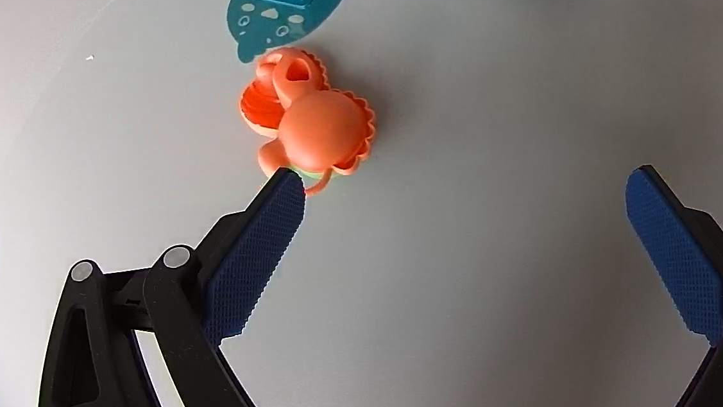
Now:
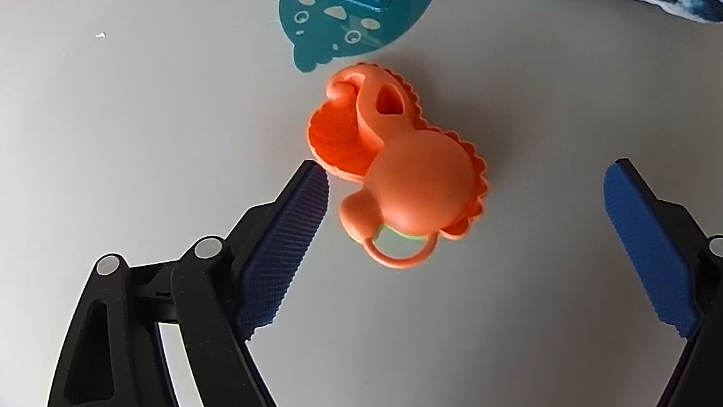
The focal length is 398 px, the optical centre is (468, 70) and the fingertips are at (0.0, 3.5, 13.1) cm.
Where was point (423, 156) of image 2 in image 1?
[320, 109]
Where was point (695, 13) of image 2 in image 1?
out of view
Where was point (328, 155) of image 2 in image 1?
[257, 120]
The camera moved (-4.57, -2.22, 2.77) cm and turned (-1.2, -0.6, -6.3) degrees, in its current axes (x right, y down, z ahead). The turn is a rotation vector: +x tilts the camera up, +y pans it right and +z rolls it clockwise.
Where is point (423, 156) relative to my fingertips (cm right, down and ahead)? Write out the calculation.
Same point in image 1: (320, 109)
Lens distortion: too large to triangulate
Depth ≈ 12.7 cm
Right of the camera = (x − centre x) × depth ÷ focal length = (423 − 468) × 12.7 ÷ 398 = -1.4 cm
Down from the camera = (y − centre y) × depth ÷ focal length = (156 − 70) × 12.7 ÷ 398 = 2.7 cm
From the fingertips = (right, down, depth) − fingertips = (-1.4, 2.7, 12.7) − (0.0, 3.5, 13.1) = (-1.4, -0.8, -0.4) cm
Between the fingers? yes
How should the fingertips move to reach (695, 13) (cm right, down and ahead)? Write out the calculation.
Same point in image 1: out of view, so can't triangulate
Depth ≈ 15.6 cm
Right of the camera ≈ 10.2 cm
Down from the camera ≈ -2.6 cm
From the fingertips = (right, down, depth) − fingertips = (10.2, -2.6, 15.6) − (0.0, 3.5, 13.1) = (10.2, -6.1, 2.5) cm
Between the fingers? no
